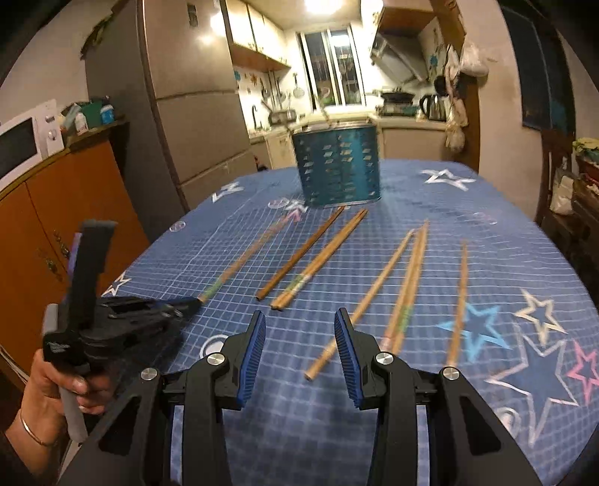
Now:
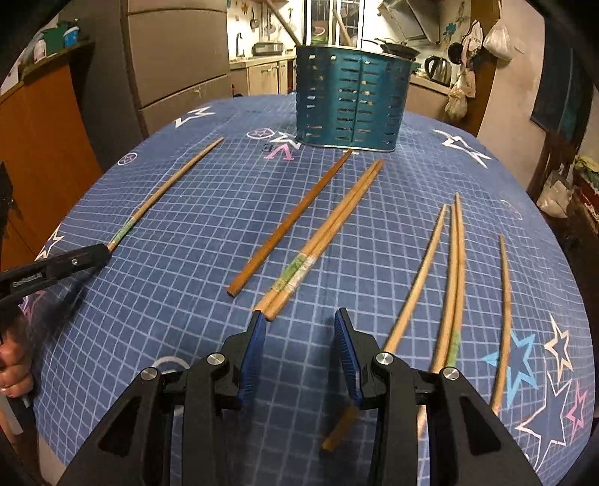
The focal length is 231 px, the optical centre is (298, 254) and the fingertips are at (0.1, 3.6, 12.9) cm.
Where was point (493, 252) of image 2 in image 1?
[455, 254]
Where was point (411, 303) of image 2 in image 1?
[370, 294]
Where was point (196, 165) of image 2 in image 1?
[233, 230]
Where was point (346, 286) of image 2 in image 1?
[330, 289]
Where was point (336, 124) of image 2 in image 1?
[329, 189]
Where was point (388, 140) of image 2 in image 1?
[372, 192]
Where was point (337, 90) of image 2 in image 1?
[323, 164]
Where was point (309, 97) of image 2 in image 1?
[306, 172]
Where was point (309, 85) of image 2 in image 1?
[304, 163]
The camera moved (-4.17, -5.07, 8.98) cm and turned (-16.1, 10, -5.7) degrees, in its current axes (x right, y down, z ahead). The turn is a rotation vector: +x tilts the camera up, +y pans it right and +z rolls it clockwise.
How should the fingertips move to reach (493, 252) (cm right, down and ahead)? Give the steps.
Same point in image 1: (455, 254)
Lens distortion: too large to triangulate
Estimated depth ≈ 16.7 cm
Right of the camera ≈ 19.2 cm
Down from the camera ≈ -0.2 cm
Offset = (right, down, depth) − fingertips = (19.2, -0.2, 16.7) − (0.1, 3.6, 12.9) = (19.1, -3.8, 3.8) cm
Between the fingers? no
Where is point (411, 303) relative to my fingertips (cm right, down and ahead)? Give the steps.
Same point in image 1: (370, 294)
Lens distortion: too large to triangulate
Estimated depth ≈ 13.3 cm
Right of the camera ≈ 7.2 cm
Down from the camera ≈ 3.1 cm
Offset = (right, down, depth) − fingertips = (7.2, 3.1, 13.3) − (0.1, 3.6, 12.9) = (7.1, -0.5, 0.4) cm
Between the fingers? no
